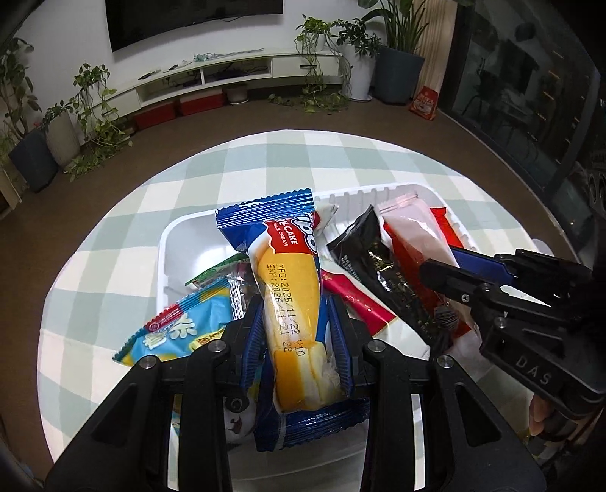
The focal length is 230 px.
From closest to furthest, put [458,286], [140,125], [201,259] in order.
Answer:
[458,286] < [201,259] < [140,125]

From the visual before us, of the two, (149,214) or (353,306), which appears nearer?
(353,306)

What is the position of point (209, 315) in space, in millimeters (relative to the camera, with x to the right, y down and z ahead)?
(-43, 37, 108)

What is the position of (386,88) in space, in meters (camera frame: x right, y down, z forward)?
(0.777, -1.310, 1.577)

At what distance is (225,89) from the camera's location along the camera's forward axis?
144.3 centimetres

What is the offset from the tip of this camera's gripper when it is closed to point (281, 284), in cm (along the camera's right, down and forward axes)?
(-0.6, -1.7, -3.7)

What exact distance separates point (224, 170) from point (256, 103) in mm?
1632

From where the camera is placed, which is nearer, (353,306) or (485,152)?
(353,306)

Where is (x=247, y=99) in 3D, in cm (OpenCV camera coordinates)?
(-37.4, -111.4, 157.0)

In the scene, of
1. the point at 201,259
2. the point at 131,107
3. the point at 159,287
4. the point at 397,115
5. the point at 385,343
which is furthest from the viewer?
the point at 397,115

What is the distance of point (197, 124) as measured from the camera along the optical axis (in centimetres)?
135.7

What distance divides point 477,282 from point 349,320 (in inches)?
2.77

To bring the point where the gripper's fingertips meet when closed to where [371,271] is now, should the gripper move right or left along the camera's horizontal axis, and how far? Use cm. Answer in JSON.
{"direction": "right", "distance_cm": 5.1}

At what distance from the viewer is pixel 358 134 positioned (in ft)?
4.26

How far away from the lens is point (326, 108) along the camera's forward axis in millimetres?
1499

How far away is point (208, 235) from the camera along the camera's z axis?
0.614 feet

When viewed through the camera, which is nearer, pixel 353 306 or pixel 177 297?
pixel 353 306

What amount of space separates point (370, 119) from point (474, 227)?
1.53 metres

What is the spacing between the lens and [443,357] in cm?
6.2

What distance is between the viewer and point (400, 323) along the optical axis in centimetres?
10.9

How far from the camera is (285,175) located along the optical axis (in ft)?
0.87

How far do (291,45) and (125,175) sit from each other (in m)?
1.57

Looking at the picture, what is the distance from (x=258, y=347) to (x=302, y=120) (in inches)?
60.27

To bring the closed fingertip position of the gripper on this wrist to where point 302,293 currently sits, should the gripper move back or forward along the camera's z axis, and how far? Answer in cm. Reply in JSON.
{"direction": "back", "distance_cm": 3.9}

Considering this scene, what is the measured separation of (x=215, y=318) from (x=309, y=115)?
159.2 centimetres

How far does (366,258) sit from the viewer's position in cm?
15.6

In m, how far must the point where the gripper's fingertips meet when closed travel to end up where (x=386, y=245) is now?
0.08
